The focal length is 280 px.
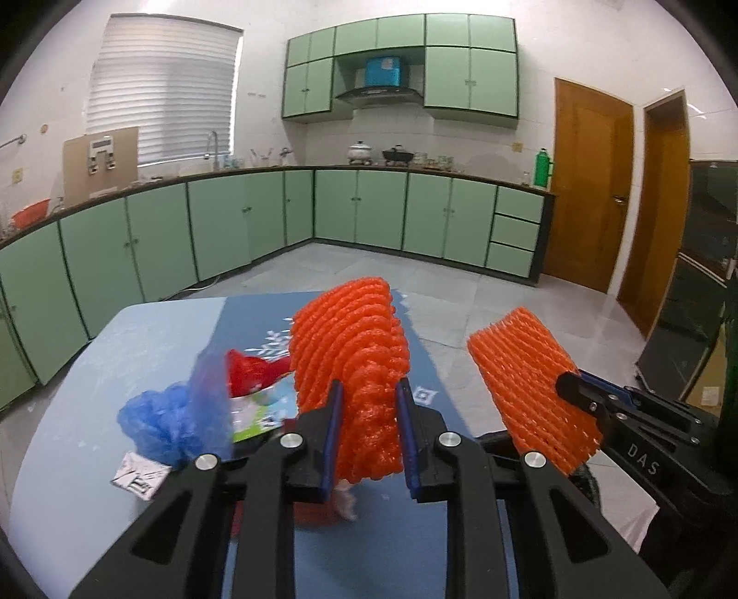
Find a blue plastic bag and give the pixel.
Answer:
(171, 424)

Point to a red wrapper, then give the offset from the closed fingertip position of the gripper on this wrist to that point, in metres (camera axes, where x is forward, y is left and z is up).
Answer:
[249, 369], offset (0.118, 0.113, -0.018)

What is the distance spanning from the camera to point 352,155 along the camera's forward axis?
236.8 cm

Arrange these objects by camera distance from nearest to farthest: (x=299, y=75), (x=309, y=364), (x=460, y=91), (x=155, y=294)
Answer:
(x=309, y=364) < (x=155, y=294) < (x=460, y=91) < (x=299, y=75)

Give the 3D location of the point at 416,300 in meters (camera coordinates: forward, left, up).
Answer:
(1.670, -0.280, 0.079)

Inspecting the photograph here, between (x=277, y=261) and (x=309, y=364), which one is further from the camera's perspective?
(x=277, y=261)

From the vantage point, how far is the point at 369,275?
78.41 inches

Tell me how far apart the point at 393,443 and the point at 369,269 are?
6.669 ft

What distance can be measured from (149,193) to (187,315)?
1347mm

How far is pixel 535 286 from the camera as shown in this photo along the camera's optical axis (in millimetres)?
2010

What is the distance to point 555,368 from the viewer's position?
0.149m

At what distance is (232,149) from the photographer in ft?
6.642

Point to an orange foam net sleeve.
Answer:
(353, 360)

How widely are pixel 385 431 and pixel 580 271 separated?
9.636ft

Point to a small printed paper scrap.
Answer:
(139, 479)

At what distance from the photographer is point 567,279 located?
2.258 m

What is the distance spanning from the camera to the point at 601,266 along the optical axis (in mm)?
2036

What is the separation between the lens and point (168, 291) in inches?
57.03

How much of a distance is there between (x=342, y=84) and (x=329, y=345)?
3065 mm

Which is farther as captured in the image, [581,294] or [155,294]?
[581,294]

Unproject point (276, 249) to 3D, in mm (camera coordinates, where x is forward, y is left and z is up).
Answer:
(2264, 785, 541)
